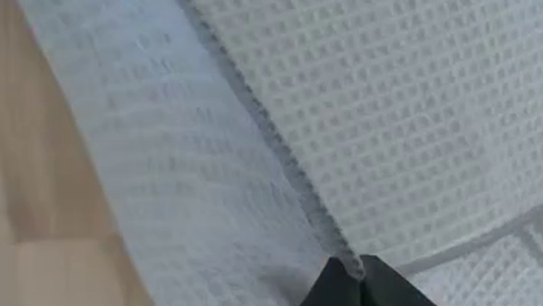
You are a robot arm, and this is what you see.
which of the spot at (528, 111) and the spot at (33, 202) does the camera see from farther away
the spot at (528, 111)

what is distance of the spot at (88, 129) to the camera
roughly 196 mm

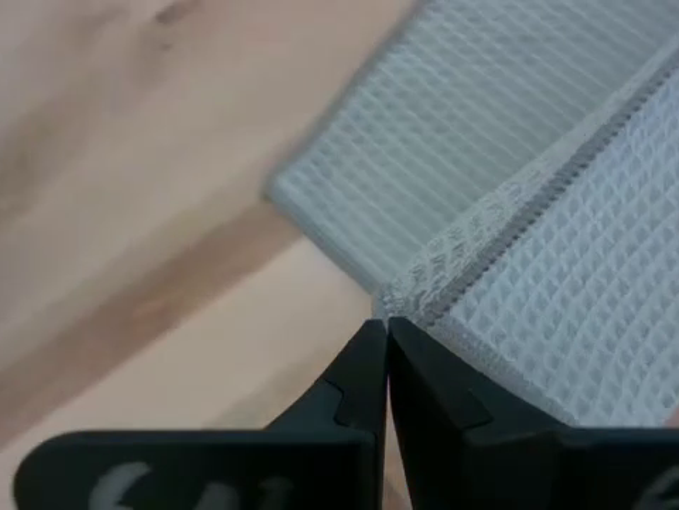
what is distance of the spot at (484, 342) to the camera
roughly 180 mm

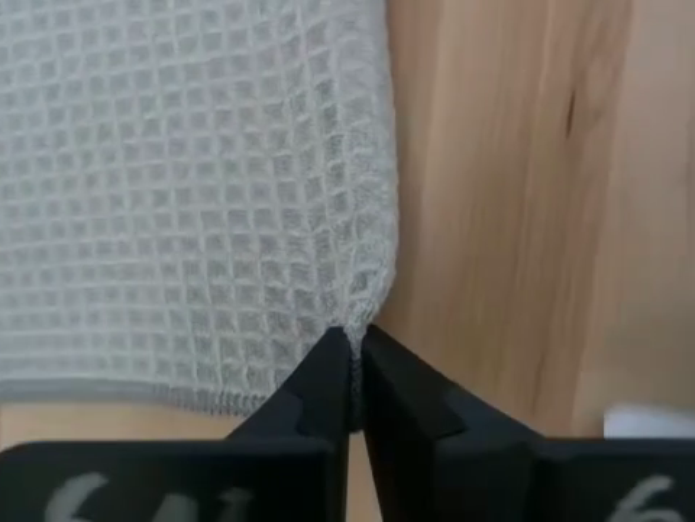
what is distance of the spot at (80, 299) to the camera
roughly 133 mm

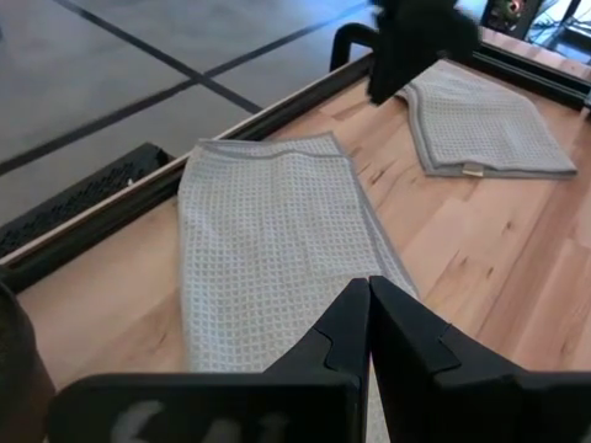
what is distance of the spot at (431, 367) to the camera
roughly 58 mm

